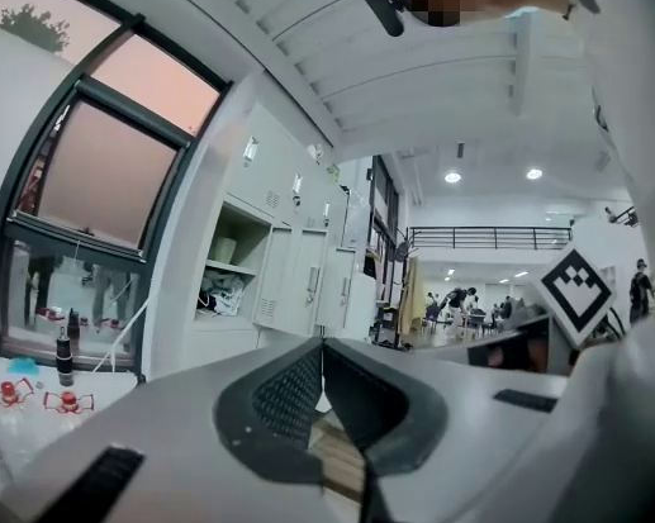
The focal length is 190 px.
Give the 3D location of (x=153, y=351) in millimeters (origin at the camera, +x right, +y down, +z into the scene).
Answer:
(-792, 439, 654)

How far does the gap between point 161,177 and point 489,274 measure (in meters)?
8.443

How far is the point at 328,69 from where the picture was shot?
1.172m

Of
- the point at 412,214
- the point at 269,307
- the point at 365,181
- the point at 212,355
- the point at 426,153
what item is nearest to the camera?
the point at 212,355

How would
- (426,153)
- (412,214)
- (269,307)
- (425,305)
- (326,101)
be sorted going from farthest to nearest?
(412,214)
(426,153)
(425,305)
(326,101)
(269,307)

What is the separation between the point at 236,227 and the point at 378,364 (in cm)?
104.8

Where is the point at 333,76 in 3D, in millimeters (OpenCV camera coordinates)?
(82, -1615, 1246)

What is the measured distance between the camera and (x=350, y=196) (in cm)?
139.5

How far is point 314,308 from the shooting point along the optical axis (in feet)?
2.294

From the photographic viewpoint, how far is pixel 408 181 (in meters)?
5.916

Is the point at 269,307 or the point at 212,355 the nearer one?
the point at 212,355

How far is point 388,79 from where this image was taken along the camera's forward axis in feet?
3.915

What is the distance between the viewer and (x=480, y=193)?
550.3cm

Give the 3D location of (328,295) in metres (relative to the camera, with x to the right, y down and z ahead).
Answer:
(0.007, 0.177, 0.981)

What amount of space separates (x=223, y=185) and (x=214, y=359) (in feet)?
2.010

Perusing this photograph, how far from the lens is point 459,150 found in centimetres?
395.9

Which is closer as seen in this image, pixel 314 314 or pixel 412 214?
pixel 314 314

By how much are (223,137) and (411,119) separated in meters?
1.788

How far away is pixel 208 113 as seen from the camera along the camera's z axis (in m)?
0.995

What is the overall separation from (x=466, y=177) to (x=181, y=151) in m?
7.021

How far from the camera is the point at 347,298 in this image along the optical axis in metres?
0.969

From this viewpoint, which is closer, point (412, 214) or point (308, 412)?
point (308, 412)

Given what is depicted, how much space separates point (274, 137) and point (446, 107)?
170.1 centimetres
